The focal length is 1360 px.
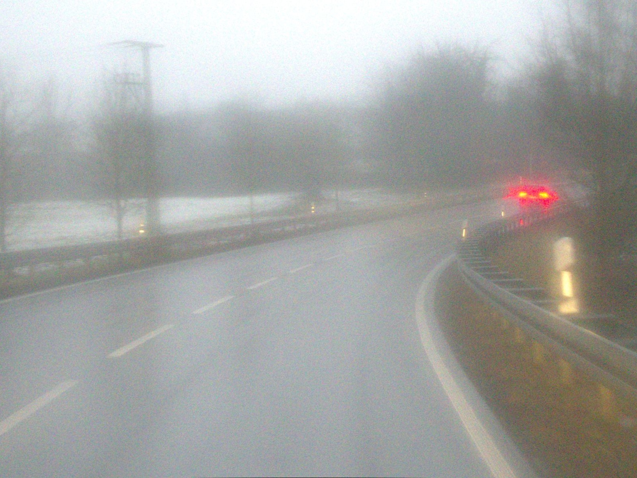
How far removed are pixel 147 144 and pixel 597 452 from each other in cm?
4229

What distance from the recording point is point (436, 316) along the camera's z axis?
20.5 m

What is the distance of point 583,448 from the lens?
944 centimetres

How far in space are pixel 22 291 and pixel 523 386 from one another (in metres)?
14.5

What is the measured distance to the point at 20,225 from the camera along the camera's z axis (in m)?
36.0

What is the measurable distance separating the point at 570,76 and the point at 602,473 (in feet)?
90.8

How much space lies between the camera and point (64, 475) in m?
7.87

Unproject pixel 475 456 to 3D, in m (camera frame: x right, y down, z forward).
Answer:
(1.05, 1.44, 9.14)

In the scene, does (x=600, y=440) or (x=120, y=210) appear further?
(x=120, y=210)

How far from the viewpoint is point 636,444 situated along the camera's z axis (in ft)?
32.2

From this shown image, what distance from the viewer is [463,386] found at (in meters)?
12.9

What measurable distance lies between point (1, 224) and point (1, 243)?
49 cm

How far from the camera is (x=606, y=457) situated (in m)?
9.15

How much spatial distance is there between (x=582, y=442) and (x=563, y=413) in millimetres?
1111

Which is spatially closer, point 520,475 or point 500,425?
point 520,475

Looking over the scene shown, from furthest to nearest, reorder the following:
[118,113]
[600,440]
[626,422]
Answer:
[118,113], [626,422], [600,440]

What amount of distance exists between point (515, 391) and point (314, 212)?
46320 mm

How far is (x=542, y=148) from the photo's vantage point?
9.94 meters

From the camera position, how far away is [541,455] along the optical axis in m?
9.37

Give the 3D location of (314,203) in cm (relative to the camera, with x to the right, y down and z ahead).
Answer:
(-19, -151, 5866)

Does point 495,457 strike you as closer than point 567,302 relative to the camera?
Yes

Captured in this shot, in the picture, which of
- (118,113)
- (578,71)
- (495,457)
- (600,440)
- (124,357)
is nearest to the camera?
(495,457)

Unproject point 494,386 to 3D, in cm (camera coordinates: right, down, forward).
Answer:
(161, 134, 1250)
